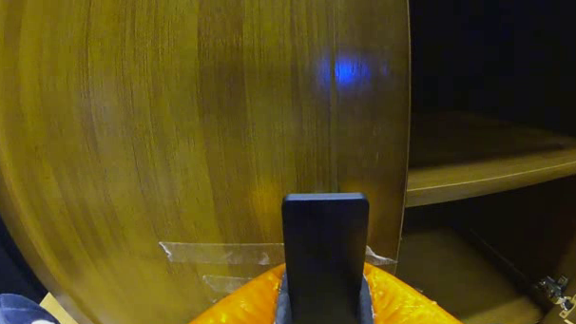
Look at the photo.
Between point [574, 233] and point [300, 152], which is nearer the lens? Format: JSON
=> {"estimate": "point [300, 152]"}
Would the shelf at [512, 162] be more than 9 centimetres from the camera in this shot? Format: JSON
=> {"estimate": true}
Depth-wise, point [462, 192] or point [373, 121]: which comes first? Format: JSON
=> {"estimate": "point [373, 121]"}
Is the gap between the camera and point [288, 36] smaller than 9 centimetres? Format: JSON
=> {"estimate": false}
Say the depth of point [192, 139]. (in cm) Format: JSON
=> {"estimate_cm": 12.6}
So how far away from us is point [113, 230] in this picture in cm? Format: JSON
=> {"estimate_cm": 14.3}
